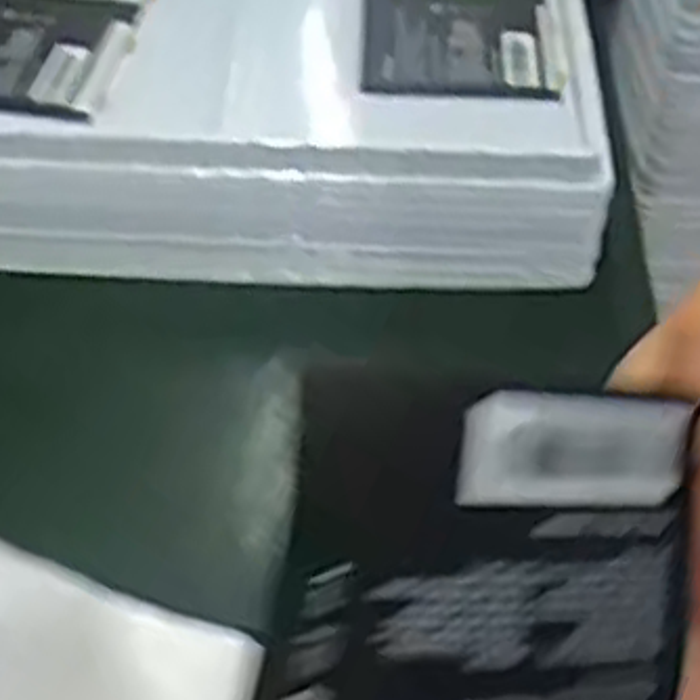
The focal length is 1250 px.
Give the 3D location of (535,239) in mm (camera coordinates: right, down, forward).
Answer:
(81, -48, 548)

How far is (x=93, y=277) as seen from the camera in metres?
0.56

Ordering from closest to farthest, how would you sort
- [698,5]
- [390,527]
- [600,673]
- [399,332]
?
[390,527] → [600,673] → [399,332] → [698,5]

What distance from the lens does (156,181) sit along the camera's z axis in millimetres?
540

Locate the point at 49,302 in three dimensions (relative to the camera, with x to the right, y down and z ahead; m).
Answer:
(-0.138, -0.021, 0.580)

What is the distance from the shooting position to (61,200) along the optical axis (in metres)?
0.54

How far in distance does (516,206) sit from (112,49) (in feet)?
0.65

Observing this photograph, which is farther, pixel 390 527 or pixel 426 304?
pixel 426 304

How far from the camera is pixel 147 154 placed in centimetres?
53.4

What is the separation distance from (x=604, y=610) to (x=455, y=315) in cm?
38.9

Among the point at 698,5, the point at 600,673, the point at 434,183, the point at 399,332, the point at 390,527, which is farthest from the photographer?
the point at 698,5

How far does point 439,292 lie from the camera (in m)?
0.57

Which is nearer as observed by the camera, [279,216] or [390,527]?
[390,527]

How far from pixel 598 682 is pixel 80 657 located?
125 millimetres

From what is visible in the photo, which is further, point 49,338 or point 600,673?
point 49,338

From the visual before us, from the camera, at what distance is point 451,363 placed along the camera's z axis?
59.0cm

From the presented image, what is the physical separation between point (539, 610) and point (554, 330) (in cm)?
40.8

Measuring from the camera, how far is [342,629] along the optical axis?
170 mm

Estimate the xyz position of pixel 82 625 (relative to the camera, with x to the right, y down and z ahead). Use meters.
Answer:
(-0.060, 0.061, 0.276)

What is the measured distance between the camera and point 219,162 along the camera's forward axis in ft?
1.75

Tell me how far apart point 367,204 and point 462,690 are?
1.232 ft

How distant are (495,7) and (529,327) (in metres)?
0.16

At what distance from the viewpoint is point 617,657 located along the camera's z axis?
0.20 meters
